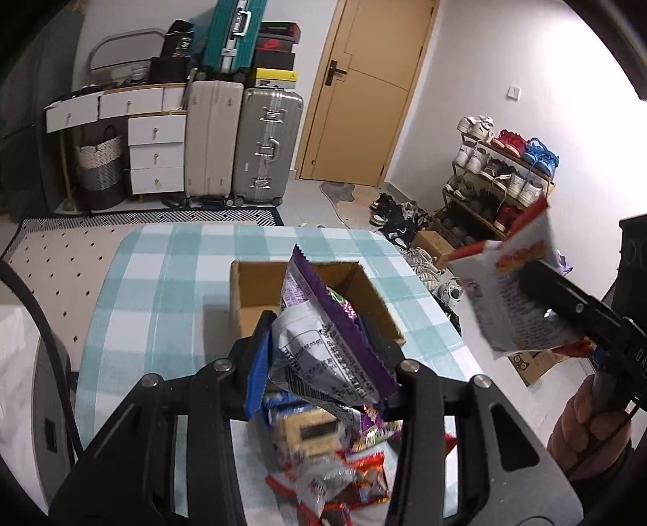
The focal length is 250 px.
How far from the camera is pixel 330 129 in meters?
2.287

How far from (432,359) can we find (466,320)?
1343mm

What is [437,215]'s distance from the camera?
6.799 ft

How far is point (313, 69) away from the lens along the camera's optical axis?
178.3cm

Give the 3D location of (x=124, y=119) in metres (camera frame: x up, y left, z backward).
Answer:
(0.968, 1.373, -1.164)

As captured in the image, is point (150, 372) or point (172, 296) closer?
point (150, 372)

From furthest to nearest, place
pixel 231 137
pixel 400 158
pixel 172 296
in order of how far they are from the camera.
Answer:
pixel 400 158 > pixel 231 137 > pixel 172 296

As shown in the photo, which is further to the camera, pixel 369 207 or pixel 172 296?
pixel 369 207

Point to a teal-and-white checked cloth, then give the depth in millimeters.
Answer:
[170,283], 500 millimeters

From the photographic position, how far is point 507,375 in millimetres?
1194

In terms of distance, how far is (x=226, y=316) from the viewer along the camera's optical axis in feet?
1.575

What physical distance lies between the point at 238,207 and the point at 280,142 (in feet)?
1.998

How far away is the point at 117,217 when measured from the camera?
4.691 ft

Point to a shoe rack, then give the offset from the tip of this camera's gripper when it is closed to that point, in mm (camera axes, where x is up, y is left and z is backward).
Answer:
(502, 178), offset (574, -1300, -1206)

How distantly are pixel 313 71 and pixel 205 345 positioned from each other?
2296mm

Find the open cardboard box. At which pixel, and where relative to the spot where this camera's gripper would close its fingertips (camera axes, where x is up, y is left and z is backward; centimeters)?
(251,291), offset (-4.0, 13.5, -36.3)

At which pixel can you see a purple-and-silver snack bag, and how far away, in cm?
(324, 344), 8.9 cm

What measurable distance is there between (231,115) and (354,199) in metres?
1.525

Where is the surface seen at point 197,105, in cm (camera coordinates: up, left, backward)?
(96.7, 77.7, -126.2)

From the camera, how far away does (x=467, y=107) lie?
180.3cm

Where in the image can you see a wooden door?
[372, 89]

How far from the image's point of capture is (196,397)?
5.8 centimetres
